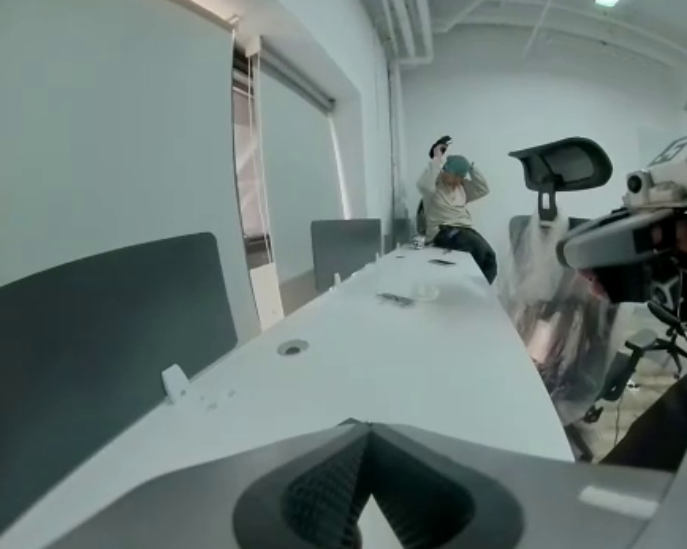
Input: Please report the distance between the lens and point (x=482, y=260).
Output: Roughly 185.6 cm.
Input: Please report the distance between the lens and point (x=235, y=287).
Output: Roughly 69.8 cm.
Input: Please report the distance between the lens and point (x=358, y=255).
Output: Roughly 111.6 cm.
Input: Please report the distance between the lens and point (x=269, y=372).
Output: Roughly 40.1 cm.
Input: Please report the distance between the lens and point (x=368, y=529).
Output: Roughly 13.7 cm.
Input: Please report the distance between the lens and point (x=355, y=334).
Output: Roughly 52.2 cm.
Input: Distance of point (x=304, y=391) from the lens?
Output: I'd say 34.4 cm.
